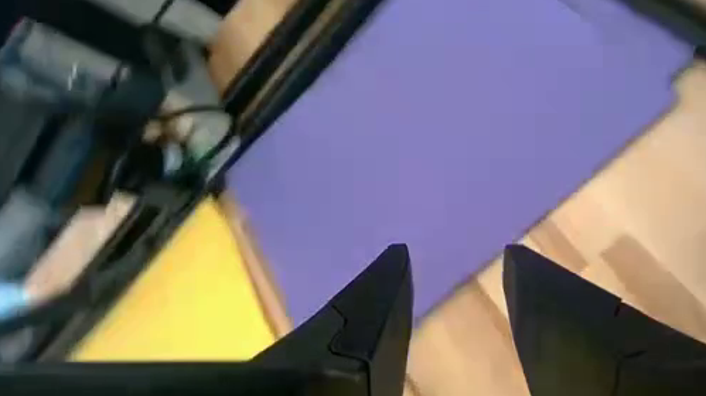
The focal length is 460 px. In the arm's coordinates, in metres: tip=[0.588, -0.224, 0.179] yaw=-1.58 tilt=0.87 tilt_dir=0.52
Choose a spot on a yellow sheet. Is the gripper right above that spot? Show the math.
Yellow sheet: pixel (187, 316)
Spot straight below the gripper: (604, 318)
Offset right in the image: about -0.357 m
Offset up in the image: about 0.016 m
Image right, in the arm's axes = (cos(yaw), sin(yaw)) = (cos(-1.58), sin(-1.58)) = (-0.009, -1.000)
Image up, in the arm's axes = (-sin(yaw), cos(yaw)) = (1.000, -0.009)
Move = offset right * image right + offset up * image up = -0.357 * (-0.009, -1.000) + 0.016 * (1.000, -0.009) = (0.019, 0.357) m
New position = tip + move = (0.588, -0.224) + (0.019, 0.357) = (0.607, 0.133) m
Length of the move = sqrt(0.019^2 + 0.357^2) = 0.358 m
Lined up (within 0.02 m)? 0.358 >= 0.02, so no
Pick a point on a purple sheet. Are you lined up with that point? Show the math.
Purple sheet: pixel (476, 102)
Spot straight below the gripper: (604, 318)
Offset right in the image: about -0.063 m
Offset up in the image: about 0.144 m
Image right, in the arm's axes = (cos(yaw), sin(yaw)) = (cos(-1.58), sin(-1.58)) = (-0.009, -1.000)
Image up, in the arm's axes = (-sin(yaw), cos(yaw)) = (1.000, -0.009)
Move = offset right * image right + offset up * image up = -0.063 * (-0.009, -1.000) + 0.144 * (1.000, -0.009) = (0.145, 0.062) m
New position = tip + move = (0.588, -0.224) + (0.145, 0.062) = (0.733, -0.162) m
Length of the move = sqrt(0.145^2 + 0.062^2) = 0.158 m
Lined up (within 0.02 m)? 0.158 >= 0.02, so no
